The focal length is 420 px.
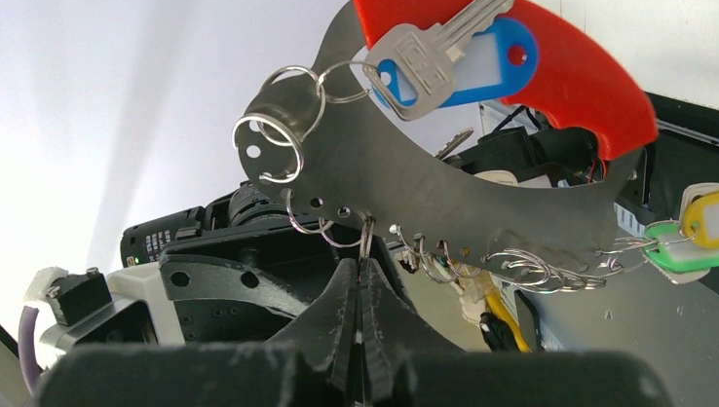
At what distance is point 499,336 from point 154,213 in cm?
220.8

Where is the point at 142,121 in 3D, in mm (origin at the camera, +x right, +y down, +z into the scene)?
(-343, -130, 670)

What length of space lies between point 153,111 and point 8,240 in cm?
34.2

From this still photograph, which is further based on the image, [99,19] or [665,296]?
[99,19]

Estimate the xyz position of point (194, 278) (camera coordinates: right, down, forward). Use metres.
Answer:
(-0.073, 0.033, 0.186)

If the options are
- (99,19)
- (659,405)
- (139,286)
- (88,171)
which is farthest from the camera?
(88,171)

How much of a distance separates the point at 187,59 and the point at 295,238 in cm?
55.7

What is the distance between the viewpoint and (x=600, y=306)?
56.9cm

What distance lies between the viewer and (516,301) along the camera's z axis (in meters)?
0.86

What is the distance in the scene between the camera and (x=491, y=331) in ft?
8.19

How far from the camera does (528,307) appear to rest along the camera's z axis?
32.13 inches

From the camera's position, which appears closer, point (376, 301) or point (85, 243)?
point (376, 301)

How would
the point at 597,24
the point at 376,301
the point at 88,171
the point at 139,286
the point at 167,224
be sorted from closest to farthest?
1. the point at 376,301
2. the point at 139,286
3. the point at 167,224
4. the point at 597,24
5. the point at 88,171

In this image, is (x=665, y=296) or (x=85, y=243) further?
(x=85, y=243)

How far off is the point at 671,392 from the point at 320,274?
503 mm

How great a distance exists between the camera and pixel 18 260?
73.2 centimetres

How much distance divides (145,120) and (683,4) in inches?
26.97

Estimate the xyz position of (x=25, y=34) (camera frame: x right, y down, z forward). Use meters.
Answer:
(-0.465, -0.236, 0.591)

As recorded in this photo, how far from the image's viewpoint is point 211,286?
18.8 centimetres

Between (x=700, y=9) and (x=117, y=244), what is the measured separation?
0.84 m

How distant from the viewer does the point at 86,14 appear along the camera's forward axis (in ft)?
1.95

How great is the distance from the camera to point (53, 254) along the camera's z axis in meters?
0.74

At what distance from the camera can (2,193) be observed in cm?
67.8
